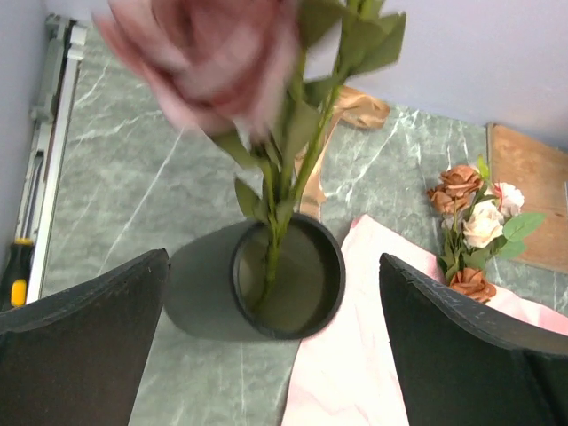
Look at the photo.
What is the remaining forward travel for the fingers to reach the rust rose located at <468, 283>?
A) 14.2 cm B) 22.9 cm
A
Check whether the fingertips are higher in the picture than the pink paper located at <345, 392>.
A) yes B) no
A
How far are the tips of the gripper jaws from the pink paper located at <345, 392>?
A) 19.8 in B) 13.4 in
B
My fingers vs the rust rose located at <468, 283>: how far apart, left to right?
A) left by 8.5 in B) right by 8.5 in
B
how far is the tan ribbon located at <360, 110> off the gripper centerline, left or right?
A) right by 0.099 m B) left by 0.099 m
A
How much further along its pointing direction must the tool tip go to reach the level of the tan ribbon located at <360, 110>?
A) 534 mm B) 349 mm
B
